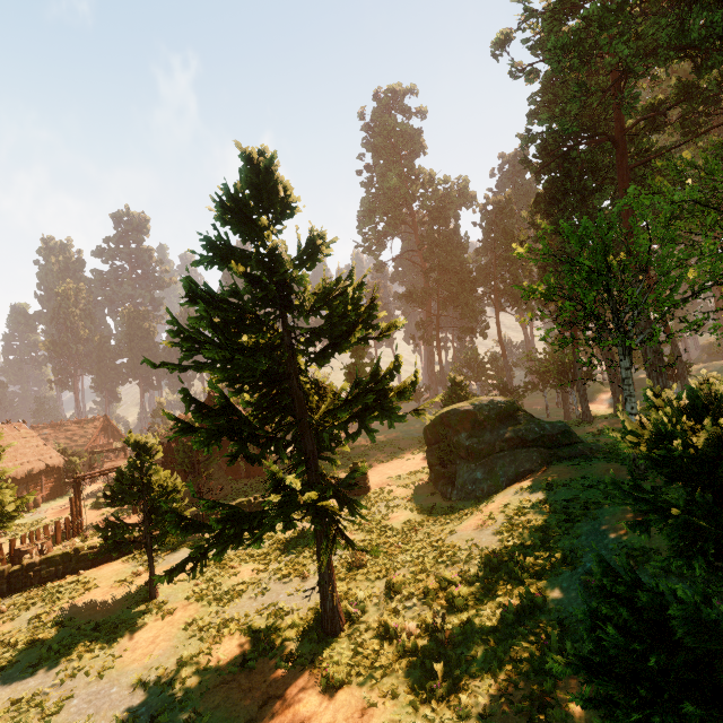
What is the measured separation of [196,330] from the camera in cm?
1041

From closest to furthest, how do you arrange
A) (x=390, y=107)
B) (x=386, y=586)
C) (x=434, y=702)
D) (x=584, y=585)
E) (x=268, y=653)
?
(x=434, y=702), (x=584, y=585), (x=268, y=653), (x=386, y=586), (x=390, y=107)

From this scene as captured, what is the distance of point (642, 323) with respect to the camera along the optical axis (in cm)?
2506

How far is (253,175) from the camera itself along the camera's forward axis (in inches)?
392

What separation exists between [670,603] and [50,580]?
73.1 feet

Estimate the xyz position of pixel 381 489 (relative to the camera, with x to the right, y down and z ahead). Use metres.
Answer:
(1.26, 8.20, 23.12)

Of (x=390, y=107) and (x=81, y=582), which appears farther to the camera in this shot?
(x=390, y=107)

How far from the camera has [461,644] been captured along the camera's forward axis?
30.1 feet

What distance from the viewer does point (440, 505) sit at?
61.2ft

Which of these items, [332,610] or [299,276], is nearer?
[299,276]

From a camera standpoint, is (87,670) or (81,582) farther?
(81,582)

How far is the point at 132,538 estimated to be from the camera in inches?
713

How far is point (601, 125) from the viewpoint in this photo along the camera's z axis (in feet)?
96.2

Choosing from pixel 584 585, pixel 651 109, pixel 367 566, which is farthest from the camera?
pixel 651 109

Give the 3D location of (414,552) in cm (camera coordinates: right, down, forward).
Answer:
(207, 753, 1422)

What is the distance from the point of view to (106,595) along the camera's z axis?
14.3 metres

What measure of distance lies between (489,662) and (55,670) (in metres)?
12.2

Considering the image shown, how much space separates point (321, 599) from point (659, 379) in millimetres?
26061

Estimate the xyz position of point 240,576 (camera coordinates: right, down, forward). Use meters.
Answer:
(-4.83, 8.57, 14.39)

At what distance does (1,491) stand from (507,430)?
20908 mm

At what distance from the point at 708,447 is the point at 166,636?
14.7m

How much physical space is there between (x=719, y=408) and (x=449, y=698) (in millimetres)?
8769

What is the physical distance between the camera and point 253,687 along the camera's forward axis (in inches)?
367
